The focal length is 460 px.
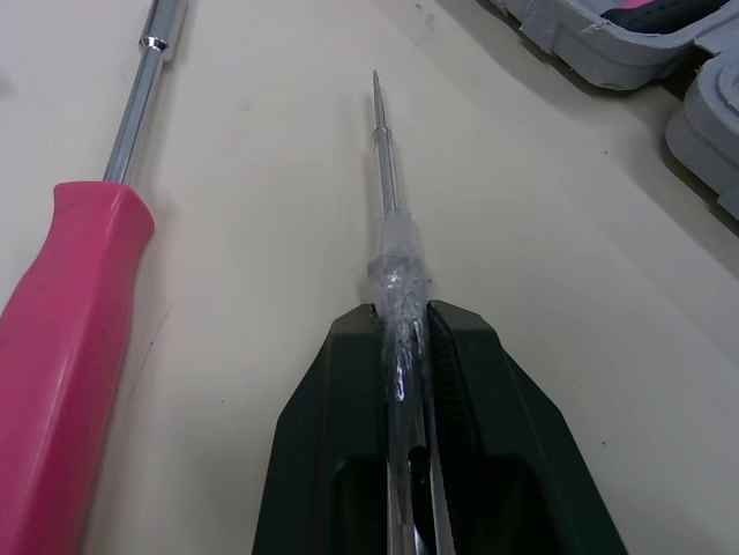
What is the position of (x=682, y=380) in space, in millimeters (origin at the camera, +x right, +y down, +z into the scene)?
(70, 22, 98)

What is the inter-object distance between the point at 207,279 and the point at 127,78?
7.2 centimetres

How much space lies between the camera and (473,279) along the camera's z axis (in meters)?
0.106

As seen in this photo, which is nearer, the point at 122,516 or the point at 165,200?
the point at 122,516

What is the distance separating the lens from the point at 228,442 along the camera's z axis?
0.091m

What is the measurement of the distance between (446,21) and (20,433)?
0.155m

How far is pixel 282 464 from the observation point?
0.061 metres

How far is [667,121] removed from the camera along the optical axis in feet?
0.414

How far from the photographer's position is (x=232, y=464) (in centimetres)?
9.0

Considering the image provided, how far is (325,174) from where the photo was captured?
0.120 meters

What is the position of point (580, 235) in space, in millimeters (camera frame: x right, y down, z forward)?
(54, -11, 112)

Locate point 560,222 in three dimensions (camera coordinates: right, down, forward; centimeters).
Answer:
(4.9, -1.4, 11.4)

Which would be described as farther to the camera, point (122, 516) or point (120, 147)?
point (120, 147)

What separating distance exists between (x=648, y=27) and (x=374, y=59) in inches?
3.04

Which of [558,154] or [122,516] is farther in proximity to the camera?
[558,154]

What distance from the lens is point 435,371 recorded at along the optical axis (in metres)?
0.083

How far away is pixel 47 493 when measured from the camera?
0.073 meters

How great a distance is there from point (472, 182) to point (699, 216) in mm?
58

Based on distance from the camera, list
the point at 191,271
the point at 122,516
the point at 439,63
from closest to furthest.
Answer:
the point at 122,516
the point at 191,271
the point at 439,63

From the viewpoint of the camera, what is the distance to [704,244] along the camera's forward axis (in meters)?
0.111

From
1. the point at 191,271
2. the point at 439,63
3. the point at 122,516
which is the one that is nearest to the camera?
the point at 122,516

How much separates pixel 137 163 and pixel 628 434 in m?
0.134

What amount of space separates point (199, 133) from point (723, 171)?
0.440 ft
